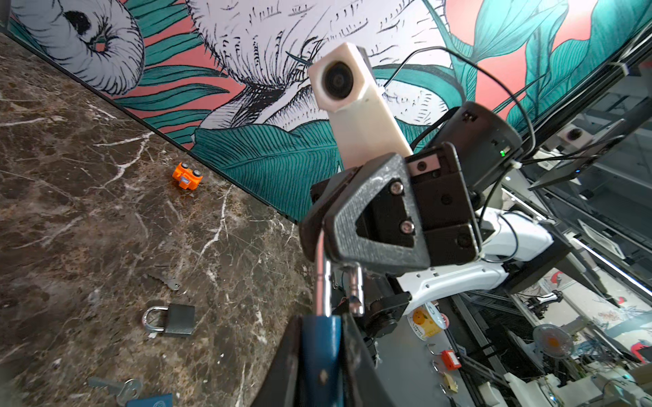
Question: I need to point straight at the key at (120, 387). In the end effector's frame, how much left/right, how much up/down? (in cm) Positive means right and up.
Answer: [-17.6, -14.6]

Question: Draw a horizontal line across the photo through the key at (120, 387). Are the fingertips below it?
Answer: no

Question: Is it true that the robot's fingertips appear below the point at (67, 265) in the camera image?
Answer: yes

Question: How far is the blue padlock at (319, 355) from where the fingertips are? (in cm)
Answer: 2.8

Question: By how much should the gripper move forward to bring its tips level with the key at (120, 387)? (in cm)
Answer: 5.1

